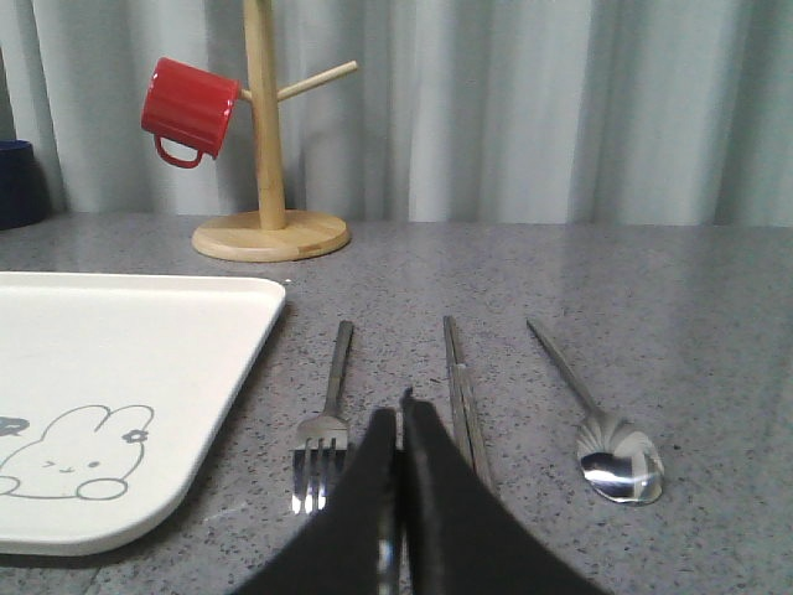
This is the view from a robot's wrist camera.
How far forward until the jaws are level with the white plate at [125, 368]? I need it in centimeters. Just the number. 21.5
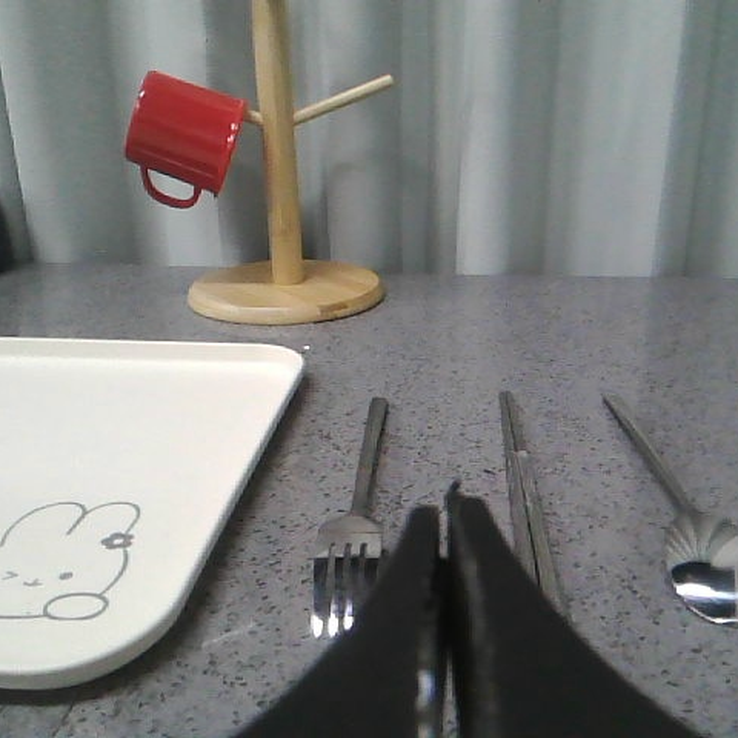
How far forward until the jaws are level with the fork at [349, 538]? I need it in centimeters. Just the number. 14.1
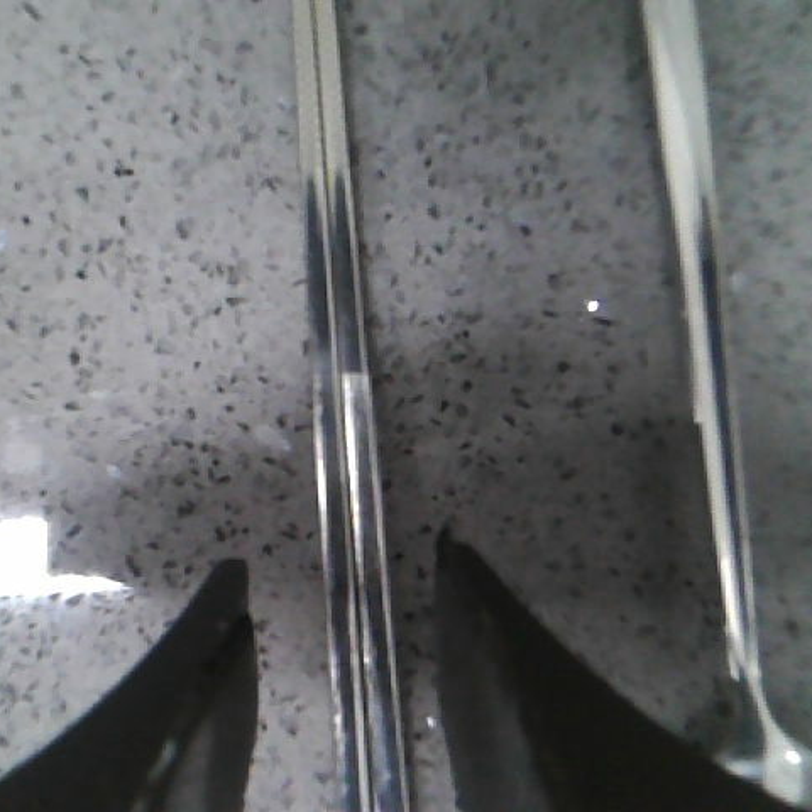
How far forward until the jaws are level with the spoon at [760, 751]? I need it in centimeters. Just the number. 2.0
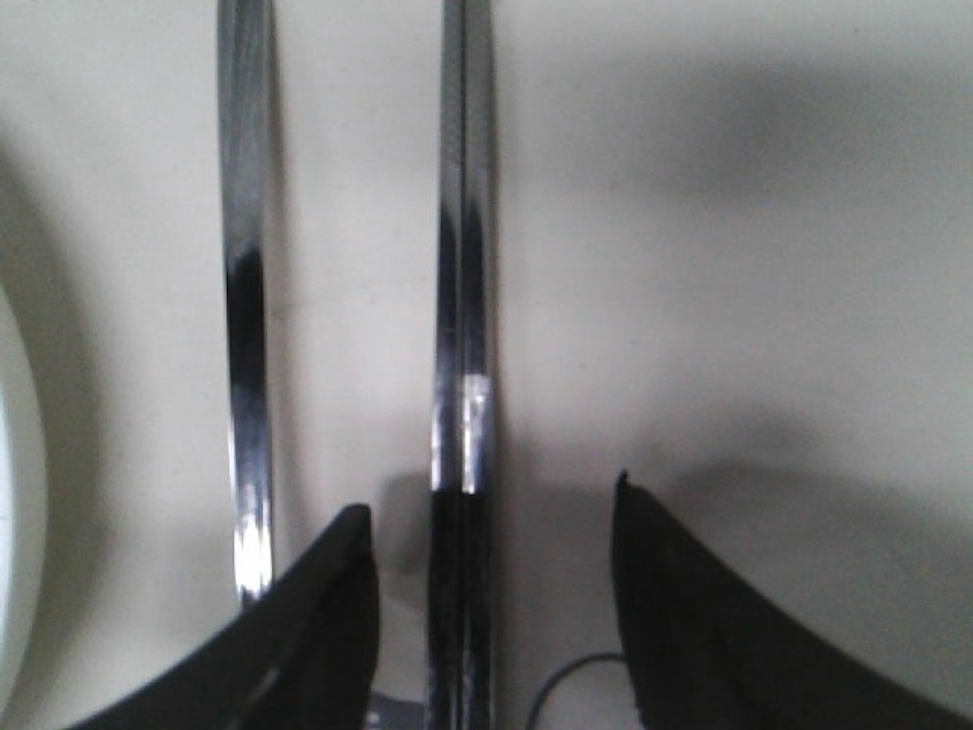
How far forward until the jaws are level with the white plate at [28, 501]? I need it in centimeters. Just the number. 1.4
